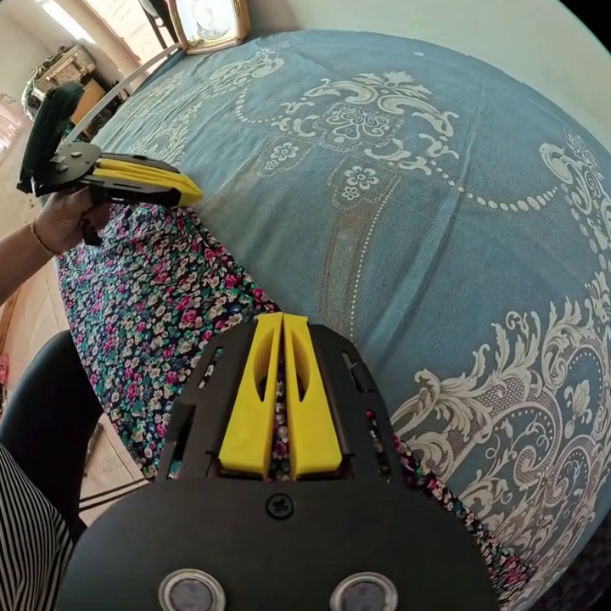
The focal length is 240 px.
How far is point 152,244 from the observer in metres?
0.248

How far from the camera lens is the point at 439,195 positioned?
0.216 m

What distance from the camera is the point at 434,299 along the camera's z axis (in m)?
0.188

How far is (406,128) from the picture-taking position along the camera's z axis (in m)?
0.250

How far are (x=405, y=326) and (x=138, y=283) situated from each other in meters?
0.283

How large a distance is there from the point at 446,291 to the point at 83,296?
45.5 cm

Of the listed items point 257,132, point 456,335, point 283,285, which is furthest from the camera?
point 257,132

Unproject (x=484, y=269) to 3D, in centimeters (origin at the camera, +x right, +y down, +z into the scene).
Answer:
(16.6, -3.6, 18.6)

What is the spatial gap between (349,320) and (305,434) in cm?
14.0

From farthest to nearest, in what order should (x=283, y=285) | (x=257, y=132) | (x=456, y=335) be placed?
(x=257, y=132), (x=283, y=285), (x=456, y=335)

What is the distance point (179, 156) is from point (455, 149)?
16.04 inches

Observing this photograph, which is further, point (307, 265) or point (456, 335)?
point (307, 265)

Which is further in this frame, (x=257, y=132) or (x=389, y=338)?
(x=257, y=132)

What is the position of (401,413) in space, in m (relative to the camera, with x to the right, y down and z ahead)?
(0.077, 0.082, 0.167)

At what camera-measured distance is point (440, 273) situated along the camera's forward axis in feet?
0.634

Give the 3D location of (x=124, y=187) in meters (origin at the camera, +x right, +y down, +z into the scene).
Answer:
(-0.167, -0.116, 0.170)

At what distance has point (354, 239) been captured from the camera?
217 millimetres

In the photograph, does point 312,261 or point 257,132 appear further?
point 257,132

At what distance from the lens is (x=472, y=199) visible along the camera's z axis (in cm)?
20.8

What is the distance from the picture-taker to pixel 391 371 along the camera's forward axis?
0.585ft

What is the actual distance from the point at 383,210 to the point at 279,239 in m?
0.106

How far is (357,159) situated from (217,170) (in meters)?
0.185

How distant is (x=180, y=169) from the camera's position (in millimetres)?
311
